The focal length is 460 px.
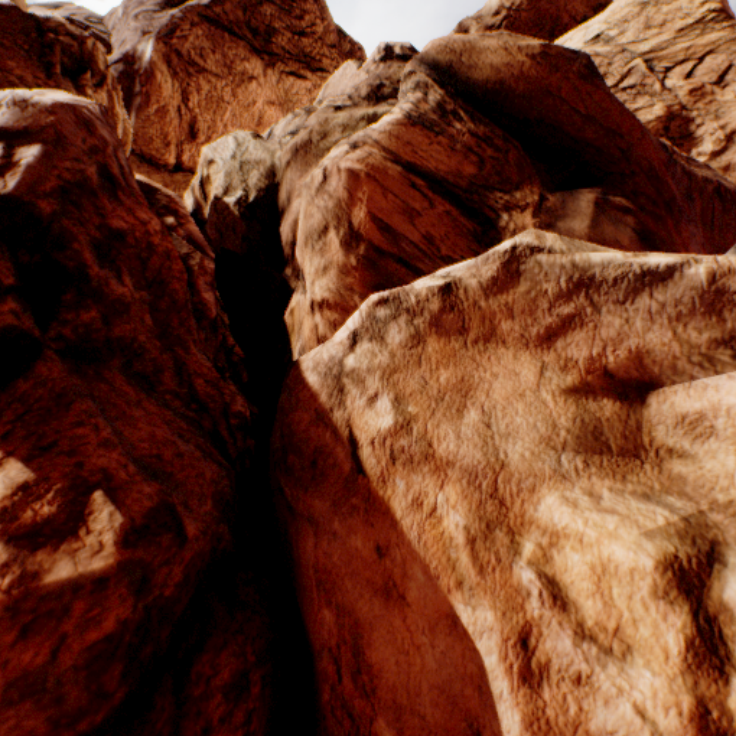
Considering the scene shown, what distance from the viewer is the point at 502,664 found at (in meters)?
4.12

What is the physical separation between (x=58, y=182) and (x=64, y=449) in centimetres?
290

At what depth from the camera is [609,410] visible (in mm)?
4456

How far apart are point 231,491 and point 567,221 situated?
778 cm

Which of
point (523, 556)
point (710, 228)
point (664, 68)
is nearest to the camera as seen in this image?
point (523, 556)

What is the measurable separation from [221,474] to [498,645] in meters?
3.40

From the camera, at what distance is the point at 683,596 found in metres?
3.57

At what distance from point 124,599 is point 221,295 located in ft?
34.4

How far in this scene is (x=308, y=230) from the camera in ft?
29.4

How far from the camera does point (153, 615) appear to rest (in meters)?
3.90

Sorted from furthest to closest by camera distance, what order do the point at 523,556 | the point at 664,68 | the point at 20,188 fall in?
the point at 664,68, the point at 20,188, the point at 523,556

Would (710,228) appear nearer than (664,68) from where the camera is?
Yes

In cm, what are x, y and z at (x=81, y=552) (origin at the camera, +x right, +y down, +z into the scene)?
(-205, 133, 352)

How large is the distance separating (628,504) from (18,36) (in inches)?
622

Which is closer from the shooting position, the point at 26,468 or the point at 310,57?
the point at 26,468

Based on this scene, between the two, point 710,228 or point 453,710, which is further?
point 710,228

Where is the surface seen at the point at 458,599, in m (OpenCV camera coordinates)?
(0.89, 2.26, 4.49)

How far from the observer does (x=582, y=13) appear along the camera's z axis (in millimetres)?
52156

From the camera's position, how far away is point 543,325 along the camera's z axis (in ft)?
16.0

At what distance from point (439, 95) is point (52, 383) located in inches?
379

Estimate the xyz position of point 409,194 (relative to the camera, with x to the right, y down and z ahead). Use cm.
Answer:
(81, -332, 873)

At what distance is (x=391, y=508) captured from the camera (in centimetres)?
496

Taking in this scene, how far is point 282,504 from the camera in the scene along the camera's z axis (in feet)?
18.8
